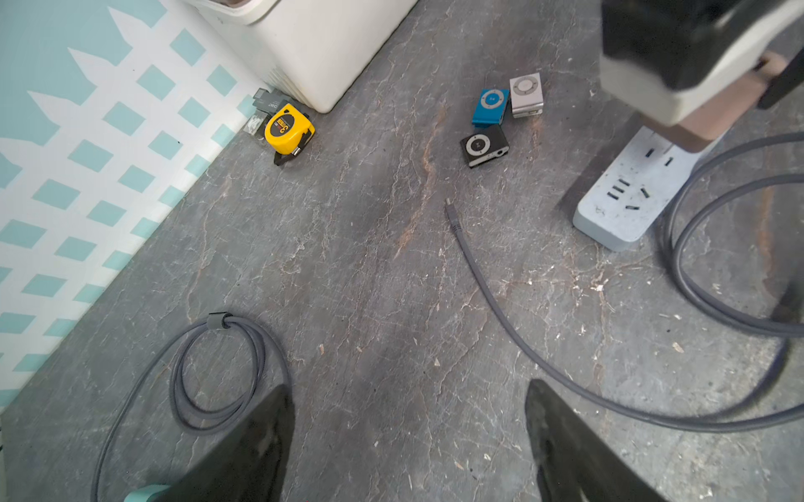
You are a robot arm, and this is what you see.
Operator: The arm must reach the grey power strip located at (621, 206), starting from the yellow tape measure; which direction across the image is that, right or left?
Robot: Right
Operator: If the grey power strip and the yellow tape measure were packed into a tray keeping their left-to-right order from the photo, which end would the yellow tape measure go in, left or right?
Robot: Left
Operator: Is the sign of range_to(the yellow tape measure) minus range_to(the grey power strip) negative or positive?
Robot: Positive
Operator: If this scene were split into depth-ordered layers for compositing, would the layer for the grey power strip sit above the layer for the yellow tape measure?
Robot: Yes
